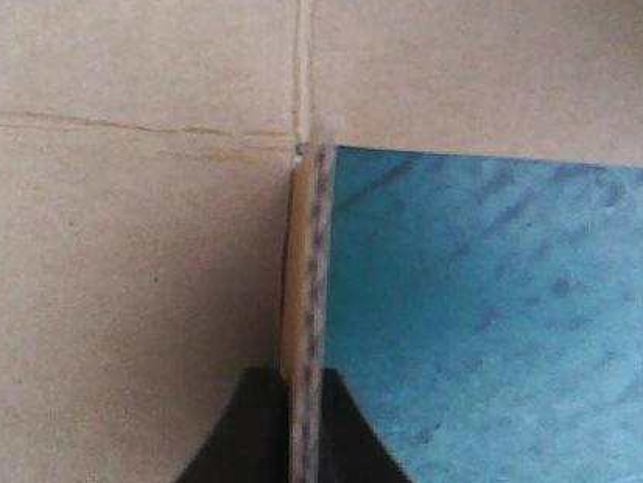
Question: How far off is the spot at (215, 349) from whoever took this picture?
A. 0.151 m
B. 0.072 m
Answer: A. 0.151 m

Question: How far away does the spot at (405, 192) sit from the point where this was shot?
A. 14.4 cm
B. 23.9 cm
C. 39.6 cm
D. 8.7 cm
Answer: A. 14.4 cm

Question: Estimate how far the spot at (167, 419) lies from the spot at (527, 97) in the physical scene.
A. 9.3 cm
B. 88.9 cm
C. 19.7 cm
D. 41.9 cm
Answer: A. 9.3 cm

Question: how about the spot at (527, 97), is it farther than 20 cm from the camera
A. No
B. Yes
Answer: A. No

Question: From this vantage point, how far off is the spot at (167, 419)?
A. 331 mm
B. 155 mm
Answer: B. 155 mm

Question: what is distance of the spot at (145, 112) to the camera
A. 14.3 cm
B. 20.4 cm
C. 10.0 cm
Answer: A. 14.3 cm

